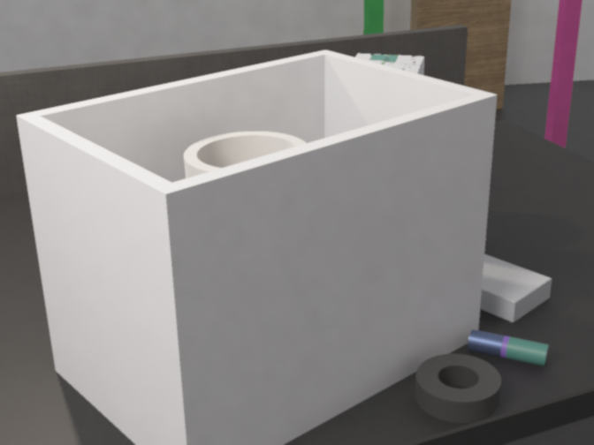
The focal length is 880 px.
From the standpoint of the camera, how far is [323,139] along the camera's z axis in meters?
0.589

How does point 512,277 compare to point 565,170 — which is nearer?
point 512,277

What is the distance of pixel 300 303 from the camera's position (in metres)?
0.609

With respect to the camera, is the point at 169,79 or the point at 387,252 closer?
the point at 387,252

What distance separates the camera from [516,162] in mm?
1167

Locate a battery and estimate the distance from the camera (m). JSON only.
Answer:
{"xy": [508, 347], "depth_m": 0.730}

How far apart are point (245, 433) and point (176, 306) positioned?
12.7 cm

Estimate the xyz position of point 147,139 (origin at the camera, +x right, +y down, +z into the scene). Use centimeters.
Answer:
(-12.0, -6.6, 71.1)

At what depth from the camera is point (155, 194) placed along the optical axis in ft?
1.695

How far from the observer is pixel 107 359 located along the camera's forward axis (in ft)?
2.114

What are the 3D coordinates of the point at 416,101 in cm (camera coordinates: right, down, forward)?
(10.0, -10.0, 73.2)

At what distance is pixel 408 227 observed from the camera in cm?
66.0

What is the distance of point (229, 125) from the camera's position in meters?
0.760

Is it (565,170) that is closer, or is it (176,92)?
(176,92)

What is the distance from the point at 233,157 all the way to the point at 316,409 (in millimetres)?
210

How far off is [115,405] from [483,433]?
277 mm

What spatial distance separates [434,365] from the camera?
699mm

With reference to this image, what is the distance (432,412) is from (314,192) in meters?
0.207
